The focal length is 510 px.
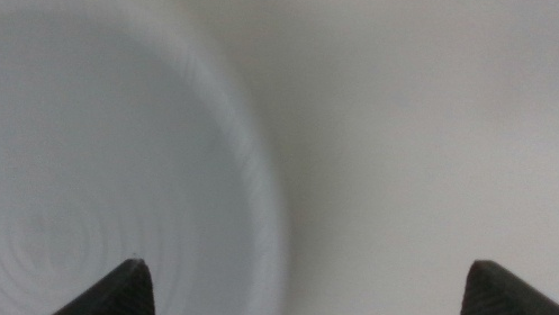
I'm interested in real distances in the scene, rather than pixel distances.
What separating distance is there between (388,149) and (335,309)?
62mm

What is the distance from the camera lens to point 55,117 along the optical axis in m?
0.189

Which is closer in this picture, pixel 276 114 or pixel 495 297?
pixel 495 297

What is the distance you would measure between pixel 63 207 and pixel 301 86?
101 mm

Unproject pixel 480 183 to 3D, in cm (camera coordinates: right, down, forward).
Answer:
(6.7, 0.9, 17.1)

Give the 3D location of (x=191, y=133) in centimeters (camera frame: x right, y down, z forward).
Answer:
(-3.1, -0.9, 18.0)

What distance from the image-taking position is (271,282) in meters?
0.186

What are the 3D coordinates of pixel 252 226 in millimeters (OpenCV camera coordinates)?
(-10, 25, 180)

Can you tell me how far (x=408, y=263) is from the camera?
17.9 cm

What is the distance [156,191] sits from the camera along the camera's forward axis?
0.185 meters

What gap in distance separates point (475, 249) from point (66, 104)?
0.154m

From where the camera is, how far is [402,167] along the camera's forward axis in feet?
0.573

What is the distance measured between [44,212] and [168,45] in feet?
0.264

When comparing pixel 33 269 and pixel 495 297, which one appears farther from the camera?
pixel 33 269

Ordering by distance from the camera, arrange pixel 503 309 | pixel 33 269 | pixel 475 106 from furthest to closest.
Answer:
pixel 33 269 → pixel 475 106 → pixel 503 309

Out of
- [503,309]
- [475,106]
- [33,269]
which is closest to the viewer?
[503,309]

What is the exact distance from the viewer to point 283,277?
18.7 centimetres

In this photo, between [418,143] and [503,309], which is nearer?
[503,309]

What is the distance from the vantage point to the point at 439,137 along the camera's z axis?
0.171 m

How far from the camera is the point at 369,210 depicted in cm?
17.9

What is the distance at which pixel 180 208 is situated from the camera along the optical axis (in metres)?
0.184

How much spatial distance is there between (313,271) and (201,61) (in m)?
0.085

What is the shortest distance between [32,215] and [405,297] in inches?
5.64
